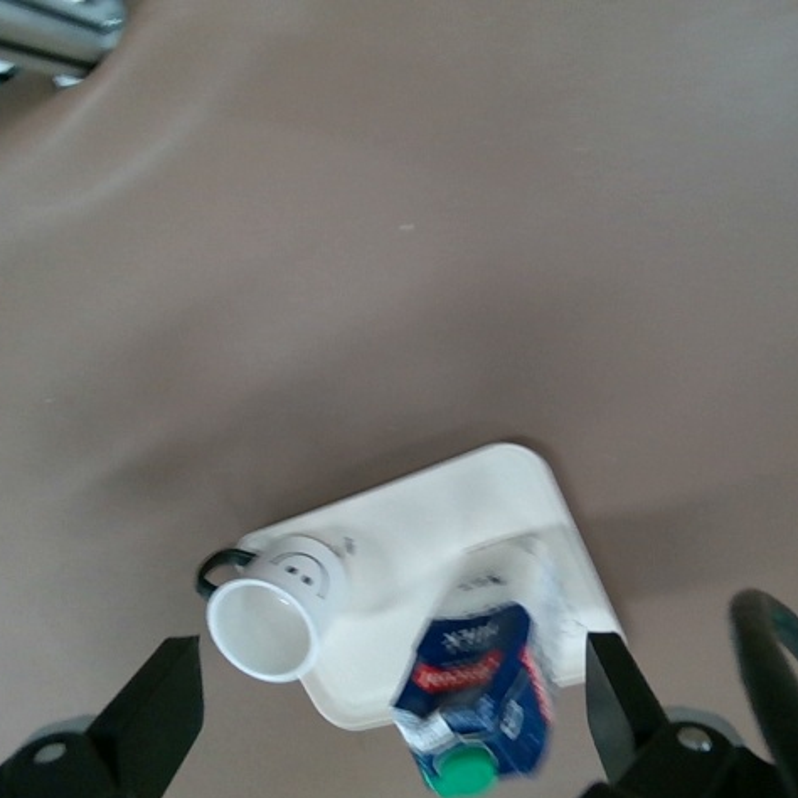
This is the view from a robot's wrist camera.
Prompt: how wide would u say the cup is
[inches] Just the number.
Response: 4.4

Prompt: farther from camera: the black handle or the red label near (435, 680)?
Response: black handle

